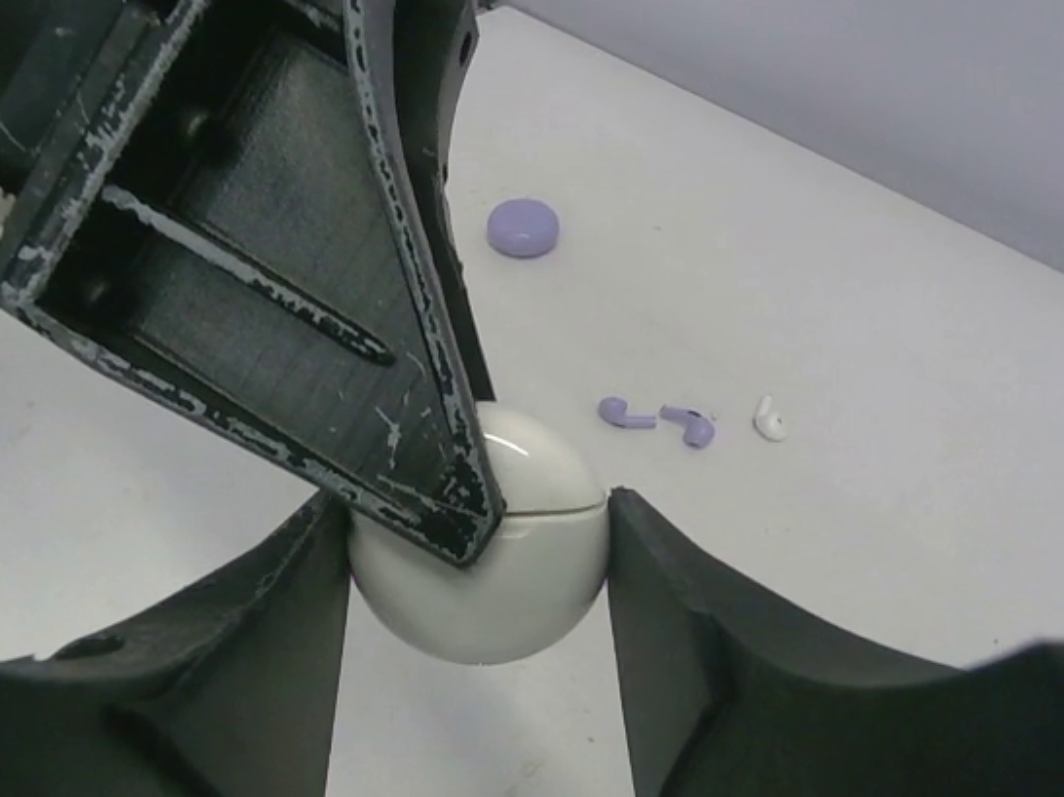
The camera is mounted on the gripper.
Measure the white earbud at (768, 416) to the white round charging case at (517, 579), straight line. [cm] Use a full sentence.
The actual distance between the white earbud at (768, 416) and the white round charging case at (517, 579) is close to 33.5 centimeters.
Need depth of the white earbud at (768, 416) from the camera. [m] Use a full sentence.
The distance from the camera to the white earbud at (768, 416) is 0.428 meters.
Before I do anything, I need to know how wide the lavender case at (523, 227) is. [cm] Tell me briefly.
Measured across, the lavender case at (523, 227) comes to 4.9 centimeters.
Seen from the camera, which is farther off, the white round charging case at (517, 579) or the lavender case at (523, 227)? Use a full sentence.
Of the white round charging case at (517, 579) and the lavender case at (523, 227), the one sitting further away is the lavender case.
